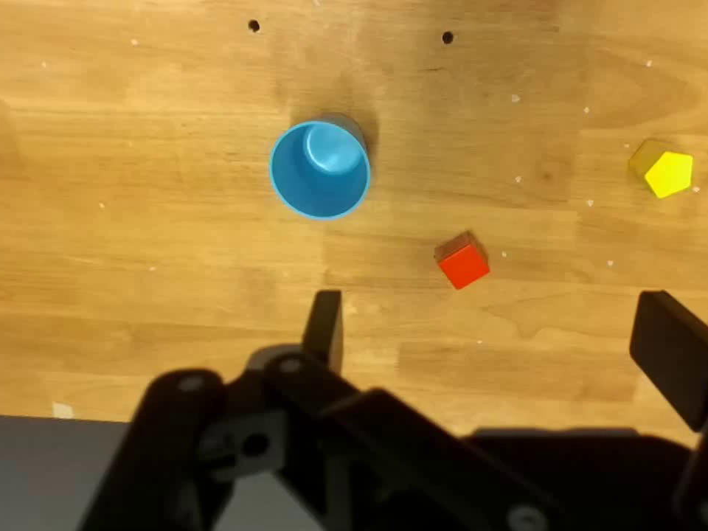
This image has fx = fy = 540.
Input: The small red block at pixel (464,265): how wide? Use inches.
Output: 1.8 inches
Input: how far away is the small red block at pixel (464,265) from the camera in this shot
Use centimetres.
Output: 51.9 centimetres
